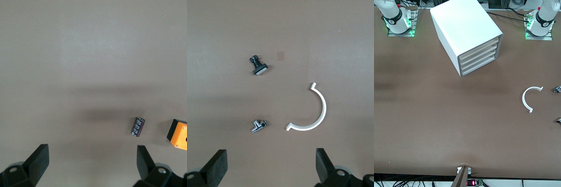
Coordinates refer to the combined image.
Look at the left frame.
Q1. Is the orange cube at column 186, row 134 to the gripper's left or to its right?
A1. right

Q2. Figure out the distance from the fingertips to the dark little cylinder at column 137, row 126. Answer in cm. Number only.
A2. 36.6

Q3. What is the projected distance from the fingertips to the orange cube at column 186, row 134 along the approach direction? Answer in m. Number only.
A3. 0.299

